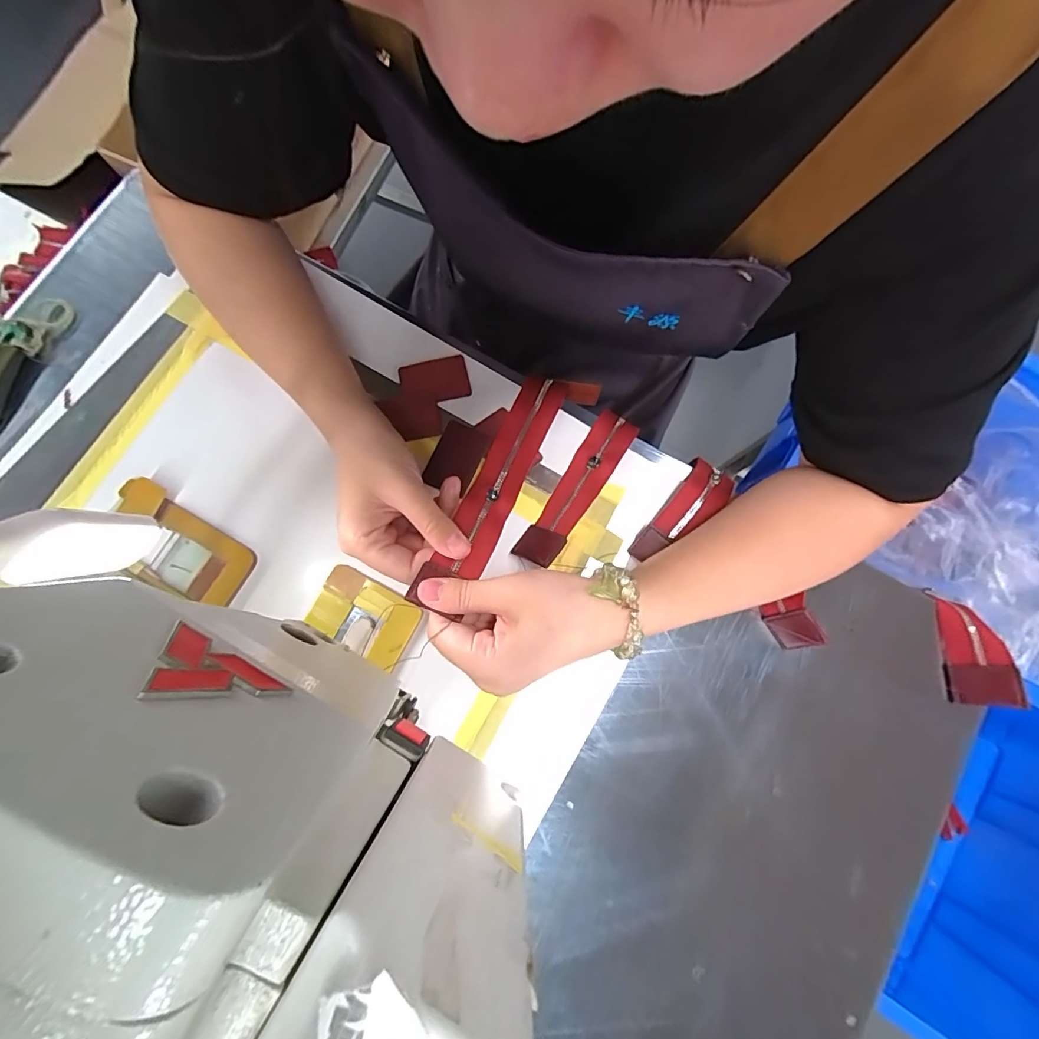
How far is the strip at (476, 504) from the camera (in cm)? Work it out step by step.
Edges: (545, 379), (420, 604)
Real span ≈ 17.5 cm
Span in pixels = sqrt((545 - 420)^2 + (604 - 379)^2) = 257 px
Focal length ≈ 470 px
Depth = focal length * real span / span in pixels = 470 * 17.5 / 257 = 32.0 cm
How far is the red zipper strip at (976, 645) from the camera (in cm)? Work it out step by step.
Edges: (927, 592), (1025, 707)
Real span ≈ 10.4 cm
Span in pixels = sqrt((1025 - 927)^2 + (707 - 592)^2) = 151 px
Depth = focal length * real span / span in pixels = 470 * 10.4 / 151 = 32.4 cm
